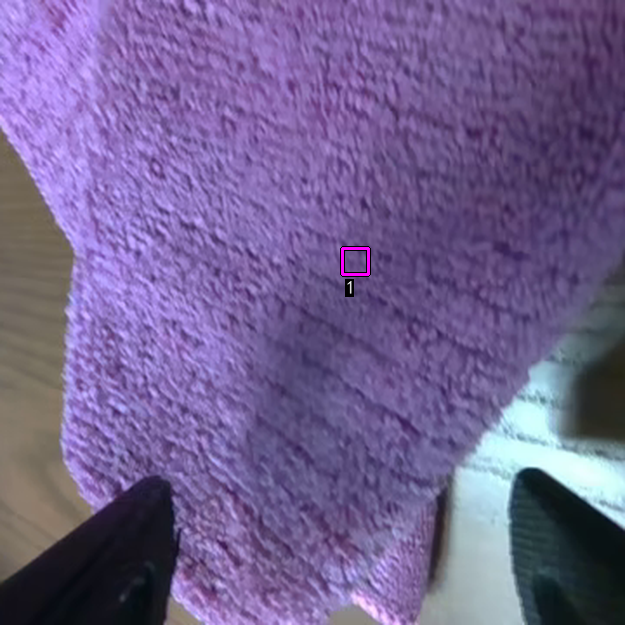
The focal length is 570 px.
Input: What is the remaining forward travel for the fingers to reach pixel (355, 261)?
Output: 22mm or so.
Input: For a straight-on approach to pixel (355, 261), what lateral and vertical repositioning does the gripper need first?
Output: 4mm to the right and 38mm up, then it's aligned.
